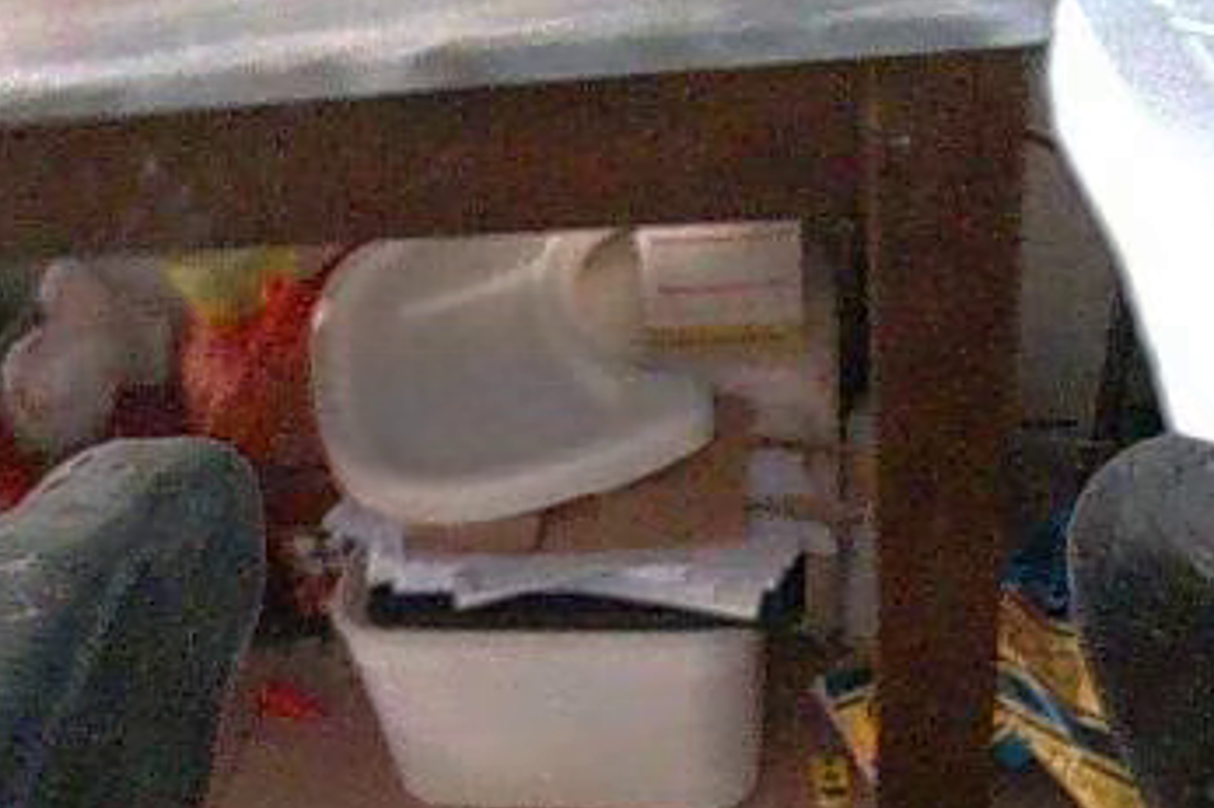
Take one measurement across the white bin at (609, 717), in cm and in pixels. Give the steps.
True size ≈ 29.8 cm
Edges: (370, 690), (756, 734)
Apparent size = sqrt((756 - 370)^2 + (734 - 690)^2) = 388 px
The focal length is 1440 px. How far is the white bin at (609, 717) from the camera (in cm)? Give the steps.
Depth = focal length * true size / apparent size = 1440 * 29.8 / 388 = 110.6 cm
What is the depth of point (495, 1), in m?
0.599
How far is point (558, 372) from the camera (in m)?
1.162
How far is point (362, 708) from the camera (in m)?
1.293
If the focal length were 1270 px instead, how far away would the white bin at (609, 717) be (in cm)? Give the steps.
Depth = focal length * true size / apparent size = 1270 * 29.8 / 388 = 97.5 cm
